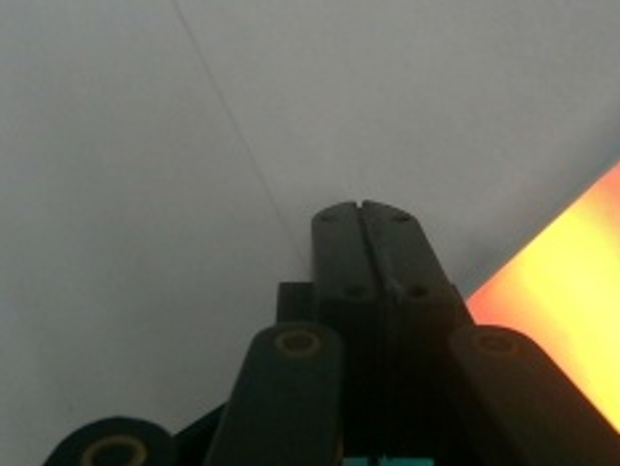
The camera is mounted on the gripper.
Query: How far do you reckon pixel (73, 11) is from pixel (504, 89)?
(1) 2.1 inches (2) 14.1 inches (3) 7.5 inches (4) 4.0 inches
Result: 4
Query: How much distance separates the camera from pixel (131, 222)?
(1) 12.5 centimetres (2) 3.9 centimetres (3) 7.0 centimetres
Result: 1
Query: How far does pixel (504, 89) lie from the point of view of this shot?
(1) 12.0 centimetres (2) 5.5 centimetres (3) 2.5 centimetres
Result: 1
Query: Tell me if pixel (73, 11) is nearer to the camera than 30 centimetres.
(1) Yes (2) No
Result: 1
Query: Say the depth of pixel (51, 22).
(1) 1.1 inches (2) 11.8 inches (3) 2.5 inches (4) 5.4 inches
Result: 4
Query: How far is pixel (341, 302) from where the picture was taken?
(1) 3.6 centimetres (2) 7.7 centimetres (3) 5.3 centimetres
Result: 2
